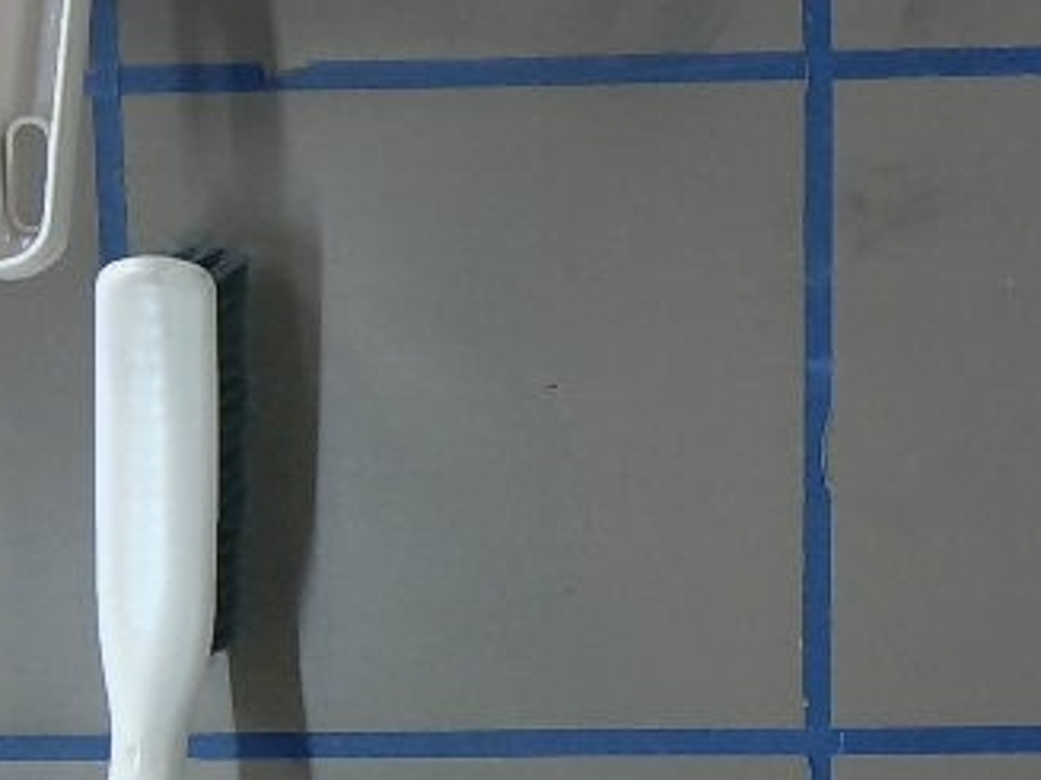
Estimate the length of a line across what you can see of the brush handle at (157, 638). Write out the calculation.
True span ≈ 3.4 cm
Edges: (100, 637), (208, 639)
Apparent span = √((208 - 100)² + (639 - 637)²) = 108 px
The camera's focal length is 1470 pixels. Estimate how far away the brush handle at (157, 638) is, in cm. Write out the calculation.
Distance from the camera = focal length × true span / apparent span = 1470 × 3.4 / 108 = 46.3 cm
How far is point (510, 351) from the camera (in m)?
0.511
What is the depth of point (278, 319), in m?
0.512
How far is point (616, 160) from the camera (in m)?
0.503
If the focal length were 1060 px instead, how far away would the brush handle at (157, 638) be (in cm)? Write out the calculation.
Distance from the camera = focal length × true span / apparent span = 1060 × 3.4 / 108 = 33.4 cm
